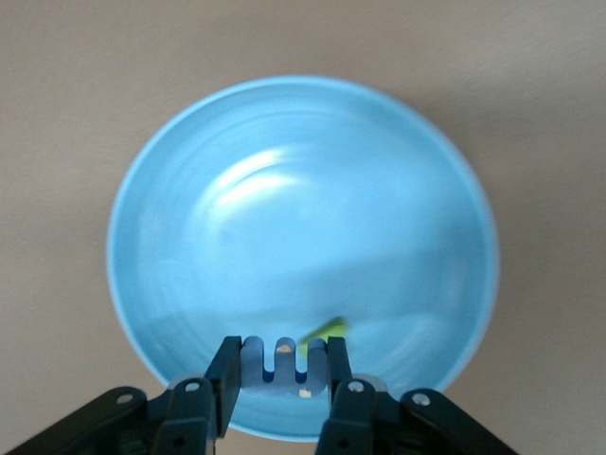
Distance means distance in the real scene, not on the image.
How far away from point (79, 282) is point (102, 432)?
0.522 feet

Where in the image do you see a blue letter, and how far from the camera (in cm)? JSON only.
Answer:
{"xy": [283, 365], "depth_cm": 15.1}

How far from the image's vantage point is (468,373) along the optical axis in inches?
8.92

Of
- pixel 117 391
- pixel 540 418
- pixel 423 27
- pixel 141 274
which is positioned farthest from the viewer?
pixel 540 418

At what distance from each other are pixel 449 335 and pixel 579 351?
0.090m

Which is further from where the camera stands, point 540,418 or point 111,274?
point 540,418

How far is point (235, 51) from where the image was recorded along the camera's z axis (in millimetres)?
189

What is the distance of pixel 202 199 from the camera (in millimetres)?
202

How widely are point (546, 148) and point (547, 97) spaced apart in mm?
26

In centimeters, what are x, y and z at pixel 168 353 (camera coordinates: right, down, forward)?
(-8.1, 7.1, 21.5)

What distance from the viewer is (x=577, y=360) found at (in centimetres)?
22.0

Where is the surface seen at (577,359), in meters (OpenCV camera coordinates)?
(0.164, 0.077, 0.220)

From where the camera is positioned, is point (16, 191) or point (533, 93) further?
point (16, 191)

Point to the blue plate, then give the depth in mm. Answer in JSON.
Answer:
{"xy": [283, 209], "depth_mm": 202}

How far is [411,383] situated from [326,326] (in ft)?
0.189

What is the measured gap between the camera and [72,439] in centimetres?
9.1

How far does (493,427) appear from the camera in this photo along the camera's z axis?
9.27 inches

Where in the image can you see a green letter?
[324, 330]

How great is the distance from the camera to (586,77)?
0.597ft

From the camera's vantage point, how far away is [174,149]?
0.185 m
